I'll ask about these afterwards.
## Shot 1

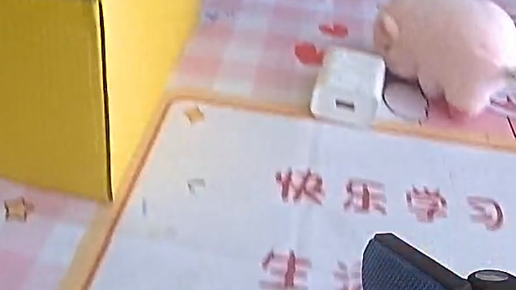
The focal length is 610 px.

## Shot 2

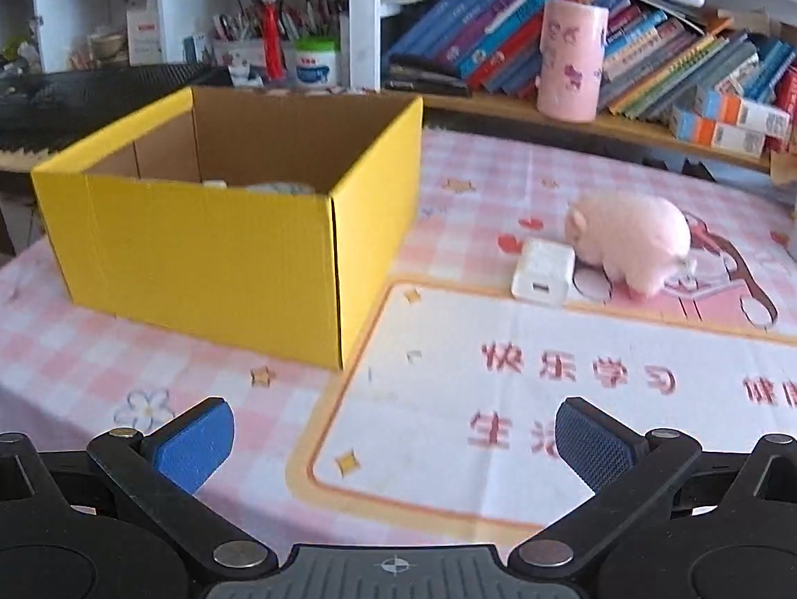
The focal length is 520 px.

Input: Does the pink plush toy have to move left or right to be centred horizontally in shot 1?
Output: left
